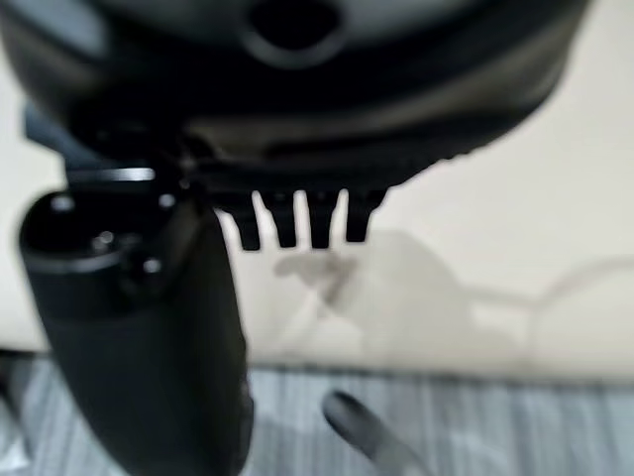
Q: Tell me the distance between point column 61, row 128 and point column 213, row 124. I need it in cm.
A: 2.8 centimeters
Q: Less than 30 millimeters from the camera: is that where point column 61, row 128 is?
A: no
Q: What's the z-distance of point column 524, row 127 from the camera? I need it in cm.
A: 18.6 centimeters
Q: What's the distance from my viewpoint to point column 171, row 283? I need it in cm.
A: 6.7 centimeters
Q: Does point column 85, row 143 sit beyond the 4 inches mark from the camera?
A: no
